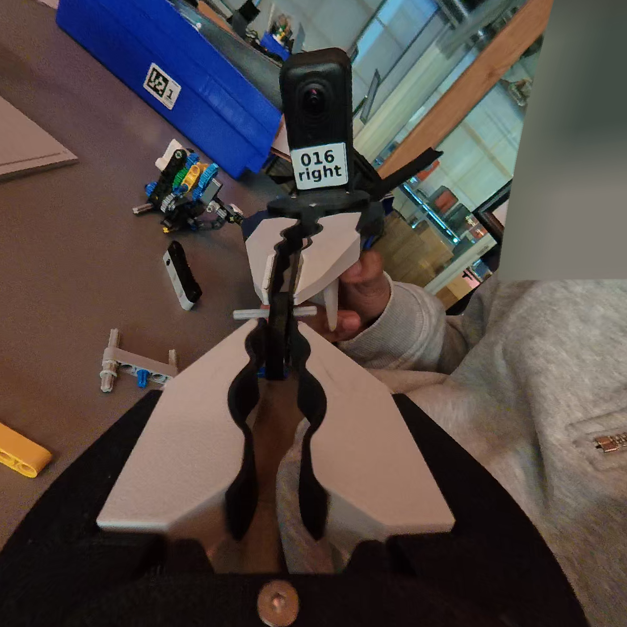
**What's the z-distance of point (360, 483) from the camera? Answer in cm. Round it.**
7 cm

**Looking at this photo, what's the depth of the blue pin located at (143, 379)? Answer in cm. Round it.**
17 cm

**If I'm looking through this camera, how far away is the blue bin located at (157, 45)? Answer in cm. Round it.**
45 cm

